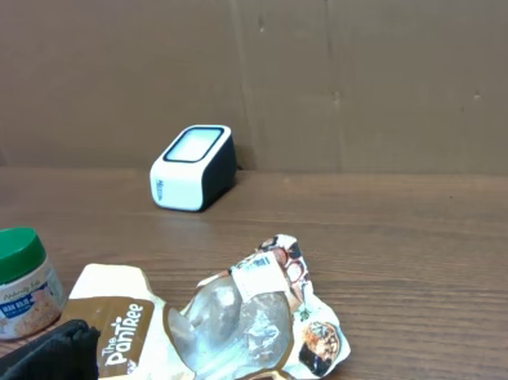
Give me the side offset to the jar, measured from the fingertips.

26.7 centimetres to the left

How far past the fingertips, in the pointing direction, is the jar?

about 21.8 centimetres

